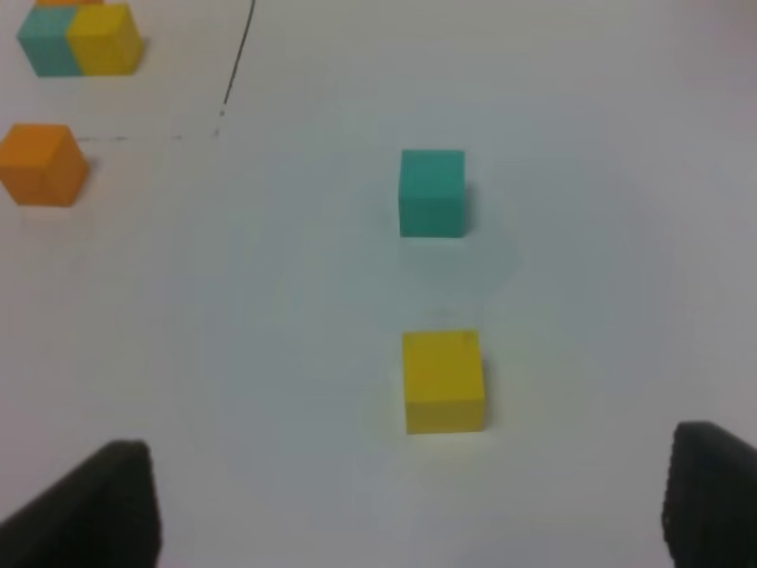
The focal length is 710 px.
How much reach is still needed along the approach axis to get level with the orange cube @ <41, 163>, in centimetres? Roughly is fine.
35 centimetres.

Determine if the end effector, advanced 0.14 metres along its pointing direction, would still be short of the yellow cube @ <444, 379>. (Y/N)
Y.

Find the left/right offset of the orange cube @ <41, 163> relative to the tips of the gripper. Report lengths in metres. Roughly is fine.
Left: 0.22 metres.

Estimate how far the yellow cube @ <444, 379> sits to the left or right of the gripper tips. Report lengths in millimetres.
Right: 30 millimetres.

